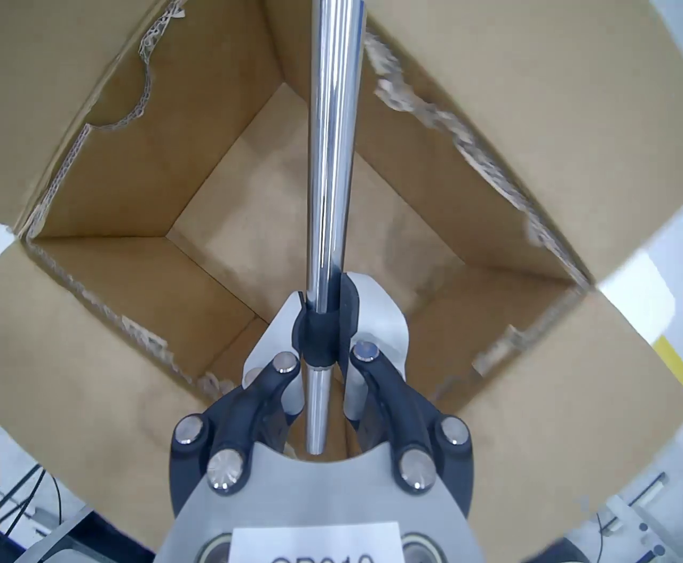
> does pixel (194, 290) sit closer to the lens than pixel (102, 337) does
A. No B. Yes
A.
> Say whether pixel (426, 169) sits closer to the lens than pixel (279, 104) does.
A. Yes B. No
A.
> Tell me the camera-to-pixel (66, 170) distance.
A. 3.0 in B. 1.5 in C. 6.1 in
C.
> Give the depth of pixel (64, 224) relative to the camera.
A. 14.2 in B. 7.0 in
B.
